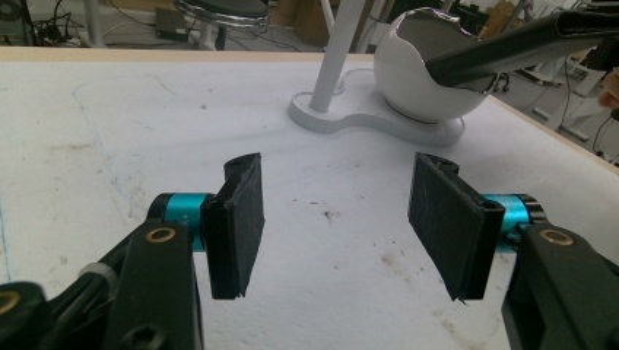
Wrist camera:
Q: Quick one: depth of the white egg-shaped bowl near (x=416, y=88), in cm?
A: Looks like 32.3 centimetres.
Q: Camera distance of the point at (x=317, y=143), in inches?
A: Depth: 11.5 inches.
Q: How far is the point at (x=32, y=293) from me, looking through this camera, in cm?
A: Depth: 5.3 centimetres.
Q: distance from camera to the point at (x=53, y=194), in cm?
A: 17.4 centimetres.
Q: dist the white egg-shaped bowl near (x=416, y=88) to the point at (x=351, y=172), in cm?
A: About 12.5 centimetres apart.
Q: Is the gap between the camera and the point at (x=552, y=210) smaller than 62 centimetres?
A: Yes
